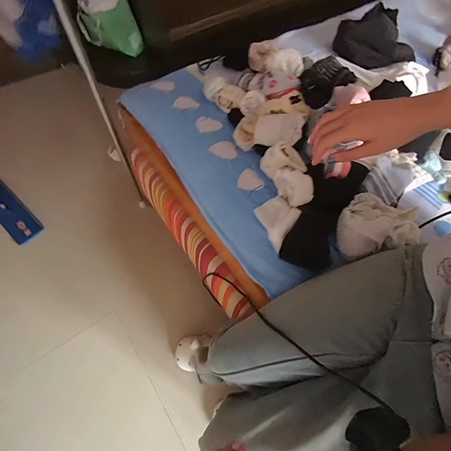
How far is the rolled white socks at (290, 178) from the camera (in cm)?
52.4
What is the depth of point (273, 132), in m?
0.530
